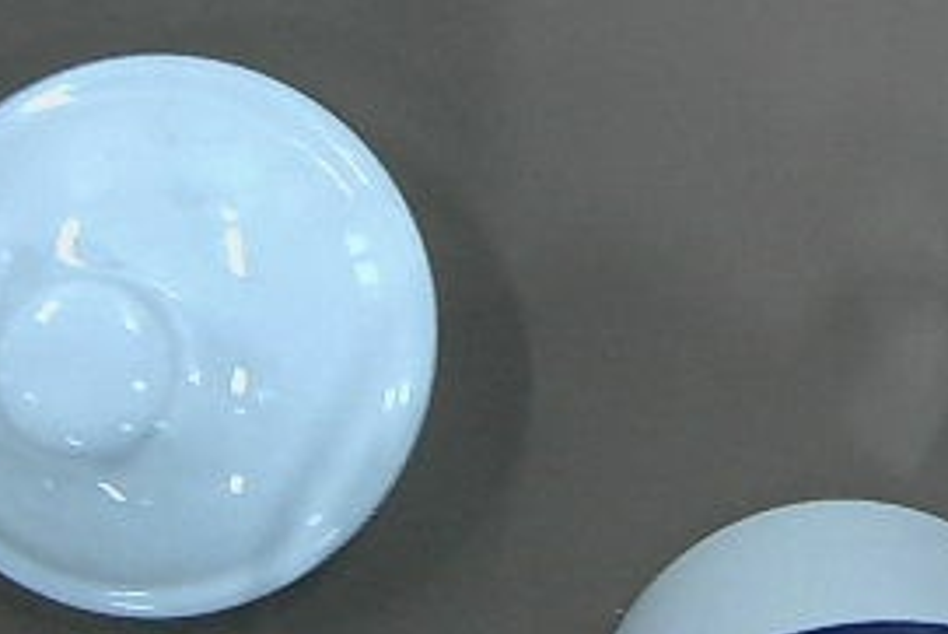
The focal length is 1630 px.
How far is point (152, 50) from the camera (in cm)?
32.4
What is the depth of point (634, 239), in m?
0.317
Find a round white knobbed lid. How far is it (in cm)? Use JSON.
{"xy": [159, 295], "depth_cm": 29.6}
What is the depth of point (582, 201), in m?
0.318
